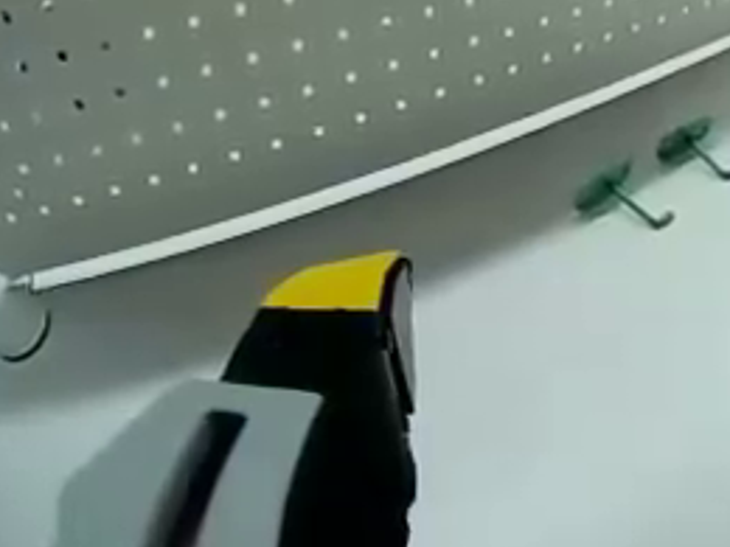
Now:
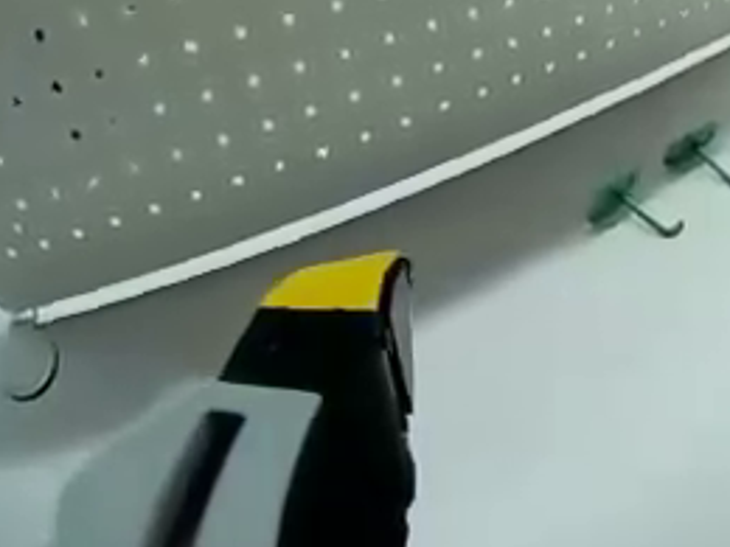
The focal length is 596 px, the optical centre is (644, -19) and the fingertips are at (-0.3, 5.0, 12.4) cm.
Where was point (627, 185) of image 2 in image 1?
[620, 175]
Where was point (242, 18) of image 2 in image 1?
out of view
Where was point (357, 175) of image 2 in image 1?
[353, 156]
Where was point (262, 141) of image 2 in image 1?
[259, 118]
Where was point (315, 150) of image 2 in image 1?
[312, 129]
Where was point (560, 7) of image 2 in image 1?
out of view
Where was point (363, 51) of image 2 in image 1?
[361, 33]
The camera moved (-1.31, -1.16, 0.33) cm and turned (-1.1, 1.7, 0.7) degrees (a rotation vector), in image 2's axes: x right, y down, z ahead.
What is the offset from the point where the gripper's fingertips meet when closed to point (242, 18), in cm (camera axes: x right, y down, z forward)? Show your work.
Match in image 1: out of view, so can't triangulate
Depth ≈ 23.1 cm
Right of the camera ≈ -18.7 cm
Down from the camera ≈ 1.7 cm
From the fingertips = (right, down, depth) - fingertips = (-18.7, 1.7, 23.1) - (-0.3, 5.0, 12.4) = (-18.4, -3.3, 10.7) cm
If I closed now, would that point be between the fingertips? no
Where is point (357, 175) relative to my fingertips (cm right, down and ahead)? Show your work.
Match in image 1: (353, 156)
Lens distortion: large, but it has little effect on this depth
Without the rotation = (353, 156) rotated by (1.1, -1.7, -0.7) degrees = (335, 150)
Disparity in y = 150 - 175 = -25 px
Pixels from centre = 150 - (-19) = 169 px
Depth = (focal length × move down - pixels from centre × move ahead) / disparity = (596 × (-1.16) - 169 × 0.33) / (-25) = (-691.36 - 55.77) / (-25) = -747.13 / (-25) = 29.9 cm
Right of the camera ≈ -16.3 cm
Down from the camera ≈ 11.1 cm
From the fingertips = (right, down, depth) - fingertips = (-16.3, 11.1, 29.9) - (-0.3, 5.0, 12.4) = (-16.0, 6.1, 17.5) cm
If I closed now, would that point be between the fingertips? no
